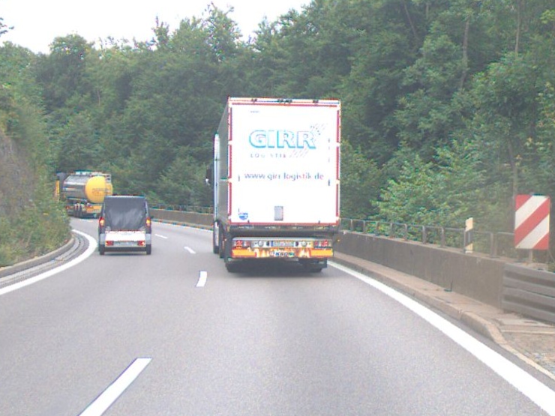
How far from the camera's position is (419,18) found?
66956 millimetres

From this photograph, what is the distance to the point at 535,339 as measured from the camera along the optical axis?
1476 cm

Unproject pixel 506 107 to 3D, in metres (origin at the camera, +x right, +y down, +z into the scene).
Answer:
(6.58, -2.75, 34.43)

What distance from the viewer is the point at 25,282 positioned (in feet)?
87.9

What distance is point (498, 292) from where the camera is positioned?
18511 mm

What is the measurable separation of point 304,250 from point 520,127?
10.3 meters

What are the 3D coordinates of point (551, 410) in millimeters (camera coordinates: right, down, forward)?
(2194, 1548, 9545)

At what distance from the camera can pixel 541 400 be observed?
10.0m

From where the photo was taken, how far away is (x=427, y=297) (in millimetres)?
21089

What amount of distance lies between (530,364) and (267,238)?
18353 millimetres

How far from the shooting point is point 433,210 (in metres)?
43.6

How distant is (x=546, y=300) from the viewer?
1593cm

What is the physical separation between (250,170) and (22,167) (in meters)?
20.6

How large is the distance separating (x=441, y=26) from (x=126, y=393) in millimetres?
58405

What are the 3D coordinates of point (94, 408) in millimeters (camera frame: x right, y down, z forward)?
(-1436, 1516, 9716)

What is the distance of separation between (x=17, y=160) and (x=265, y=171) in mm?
18108

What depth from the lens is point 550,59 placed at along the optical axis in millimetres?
38573
